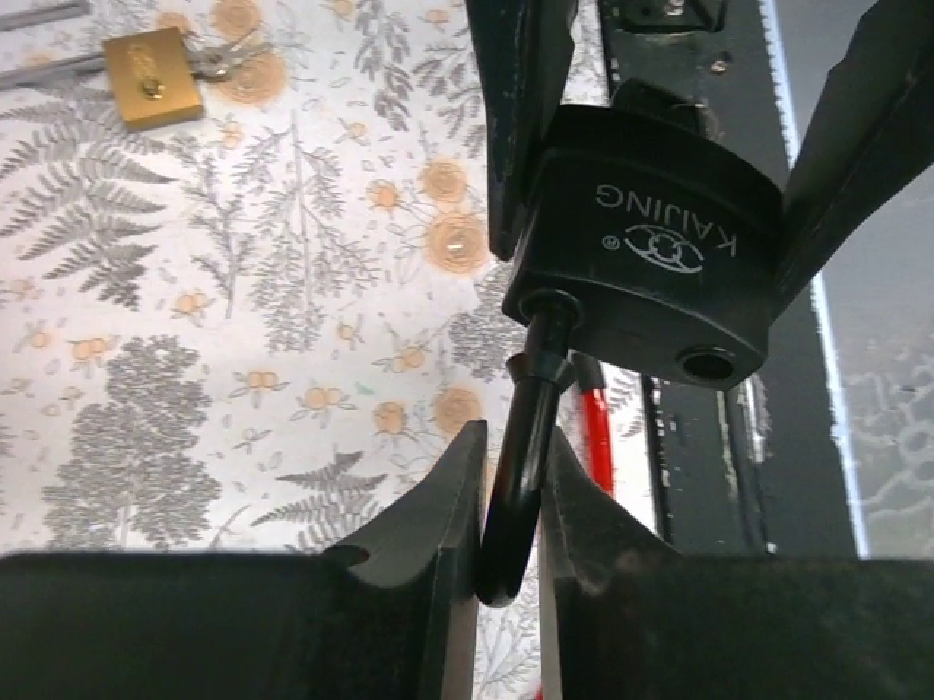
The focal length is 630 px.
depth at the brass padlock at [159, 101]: 0.37 metres
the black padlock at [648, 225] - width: 0.05 metres
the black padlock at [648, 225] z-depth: 0.12 metres
